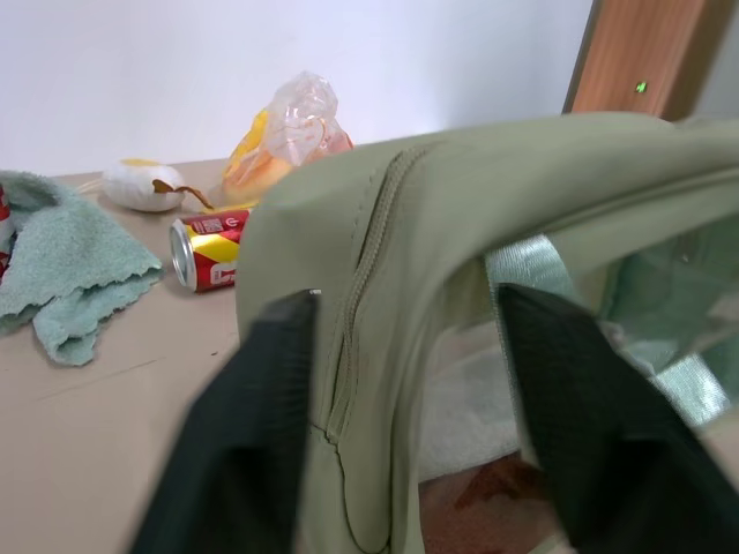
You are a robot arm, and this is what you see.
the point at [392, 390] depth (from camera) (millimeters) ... 116
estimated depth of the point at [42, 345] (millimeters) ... 273
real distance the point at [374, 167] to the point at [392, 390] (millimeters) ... 59
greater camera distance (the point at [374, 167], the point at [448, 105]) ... point at [448, 105]
